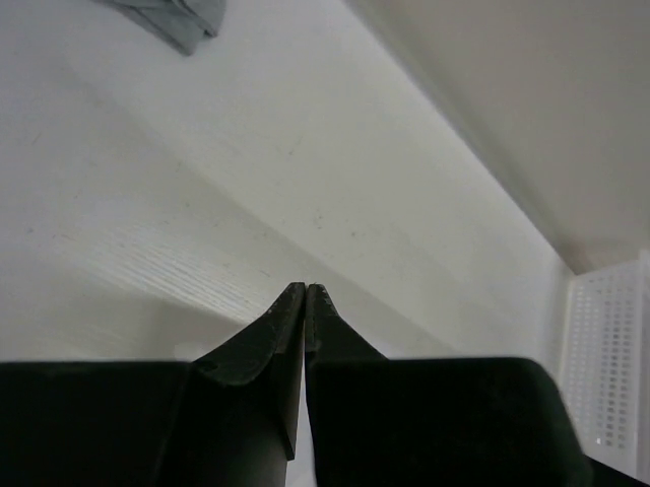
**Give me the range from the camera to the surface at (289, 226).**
31.2cm.

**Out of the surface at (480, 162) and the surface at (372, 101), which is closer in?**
The surface at (372, 101) is closer.

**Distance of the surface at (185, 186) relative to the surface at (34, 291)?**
~10.5cm

